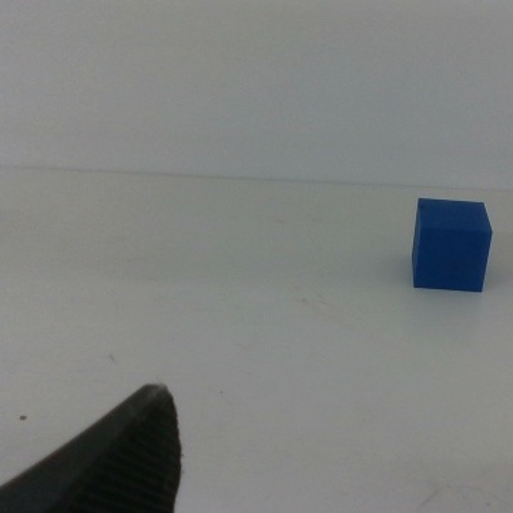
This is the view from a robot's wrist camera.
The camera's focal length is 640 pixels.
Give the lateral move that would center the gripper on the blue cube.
Right by 2.8 inches.
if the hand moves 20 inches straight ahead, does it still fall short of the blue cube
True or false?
False.
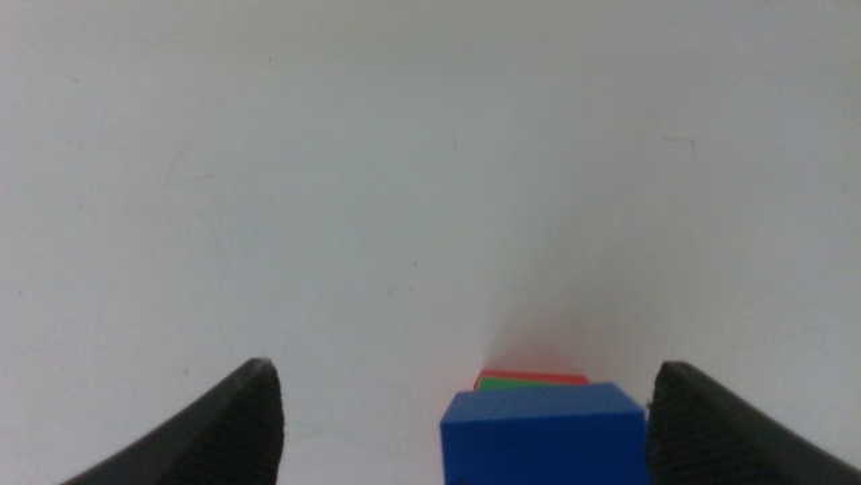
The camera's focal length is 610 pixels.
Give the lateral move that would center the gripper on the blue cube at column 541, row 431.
Right by 0.9 inches.
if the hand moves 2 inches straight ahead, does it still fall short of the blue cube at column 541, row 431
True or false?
False.
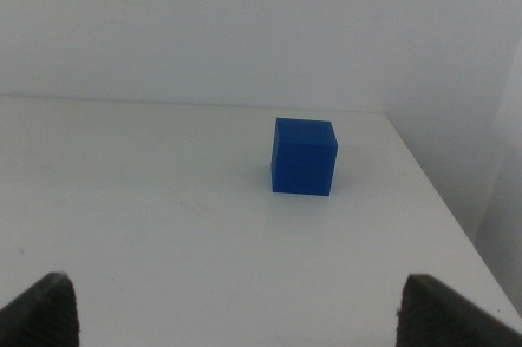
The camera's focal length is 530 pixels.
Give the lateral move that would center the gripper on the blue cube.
Right by 2.8 inches.
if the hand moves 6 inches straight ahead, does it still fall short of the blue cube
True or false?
True.
